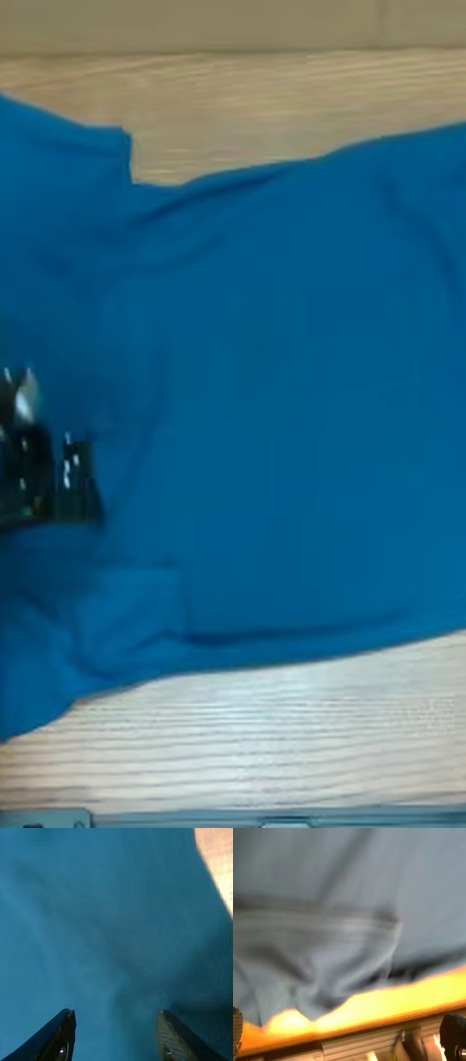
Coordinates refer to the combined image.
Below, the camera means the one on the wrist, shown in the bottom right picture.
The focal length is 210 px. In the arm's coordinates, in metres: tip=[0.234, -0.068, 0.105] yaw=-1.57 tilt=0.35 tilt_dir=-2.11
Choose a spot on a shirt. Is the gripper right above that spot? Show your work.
Shirt: at (309, 938)
Spot straight below the gripper: (303, 907)
Gap right in the picture ≈ 0.003 m
Gap up in the picture ≈ -0.035 m
Picture right, in the arm's axes = (cos(yaw), sin(yaw)) = (cos(-1.57), sin(-1.57)) = (0.001, -1.000)
Picture up, in the arm's axes = (-sin(yaw), cos(yaw)) = (1.000, 0.001)
Move = gap right * picture right + gap up * picture up = 0.003 * (0.001, -1.000) + (-0.035) * (1.000, 0.001) = (-0.035, -0.003) m
Goal = tip + move = (0.234, -0.068) + (-0.035, -0.003) = (0.199, -0.071) m
Length of the move = sqrt((-0.035)^2 + (-0.003)^2) = 0.035 m
Lined up (within 0.02 m)? 0.035 >= 0.02, so no
